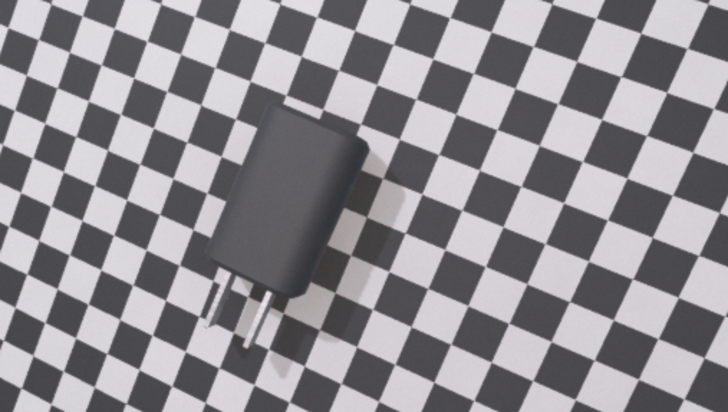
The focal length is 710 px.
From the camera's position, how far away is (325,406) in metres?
0.201

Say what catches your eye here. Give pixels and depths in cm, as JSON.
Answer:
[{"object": "plug", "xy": [283, 207], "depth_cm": 18.3}]

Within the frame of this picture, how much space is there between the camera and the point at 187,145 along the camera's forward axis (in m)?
0.209

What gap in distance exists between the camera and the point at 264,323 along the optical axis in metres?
0.204

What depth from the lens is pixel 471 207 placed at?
0.197 m

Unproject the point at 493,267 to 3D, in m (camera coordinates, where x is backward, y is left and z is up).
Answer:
(-0.196, -0.034, -0.017)

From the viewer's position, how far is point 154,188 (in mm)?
210

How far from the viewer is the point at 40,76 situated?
216mm

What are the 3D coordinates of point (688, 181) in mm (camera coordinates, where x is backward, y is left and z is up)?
(-190, -81, 6)

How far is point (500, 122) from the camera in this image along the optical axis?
19.7 centimetres

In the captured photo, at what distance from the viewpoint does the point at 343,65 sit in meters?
0.203
